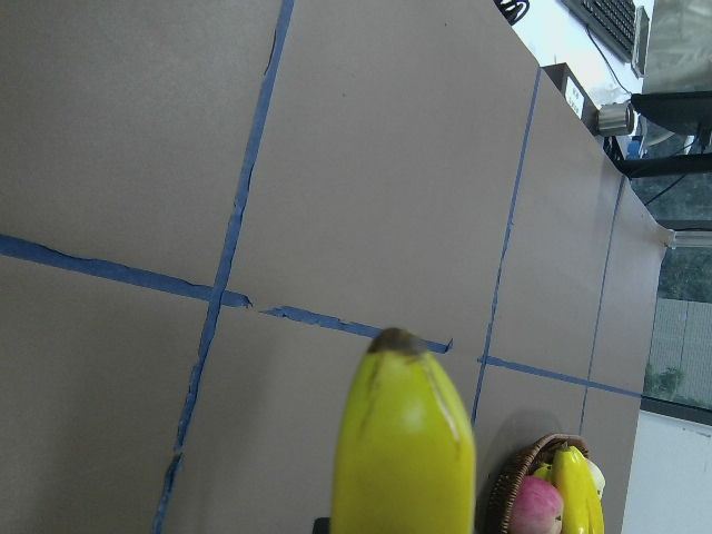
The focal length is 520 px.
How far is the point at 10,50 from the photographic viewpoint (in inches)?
10.12

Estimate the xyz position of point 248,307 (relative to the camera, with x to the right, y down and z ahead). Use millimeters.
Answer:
(-78, 27, 375)

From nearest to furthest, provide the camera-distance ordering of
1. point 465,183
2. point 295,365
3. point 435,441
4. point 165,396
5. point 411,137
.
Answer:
point 435,441, point 165,396, point 295,365, point 411,137, point 465,183

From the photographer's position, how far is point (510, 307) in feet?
2.24

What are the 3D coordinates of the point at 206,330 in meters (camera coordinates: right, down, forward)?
(-0.102, 0.041, 0.351)

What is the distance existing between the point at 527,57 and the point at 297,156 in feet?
1.39

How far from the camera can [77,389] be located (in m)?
0.29

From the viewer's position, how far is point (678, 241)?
1.25 meters

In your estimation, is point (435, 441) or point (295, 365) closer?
point (435, 441)

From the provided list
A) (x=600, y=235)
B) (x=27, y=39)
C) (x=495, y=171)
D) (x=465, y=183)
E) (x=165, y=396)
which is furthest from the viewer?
(x=600, y=235)

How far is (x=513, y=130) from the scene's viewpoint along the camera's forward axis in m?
0.65

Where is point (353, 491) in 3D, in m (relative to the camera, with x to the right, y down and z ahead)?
(-0.001, 0.058, 0.135)

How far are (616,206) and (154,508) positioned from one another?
0.95 metres

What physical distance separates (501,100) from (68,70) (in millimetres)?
489

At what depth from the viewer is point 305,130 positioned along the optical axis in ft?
1.32

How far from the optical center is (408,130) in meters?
0.50

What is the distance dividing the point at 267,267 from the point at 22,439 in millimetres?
183

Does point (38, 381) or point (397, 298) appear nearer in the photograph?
point (38, 381)

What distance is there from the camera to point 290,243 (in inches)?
15.75

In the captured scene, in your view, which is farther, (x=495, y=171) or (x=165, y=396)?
(x=495, y=171)

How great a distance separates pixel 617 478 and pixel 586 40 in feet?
3.07

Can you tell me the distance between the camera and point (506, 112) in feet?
2.09

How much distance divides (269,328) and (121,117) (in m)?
0.18
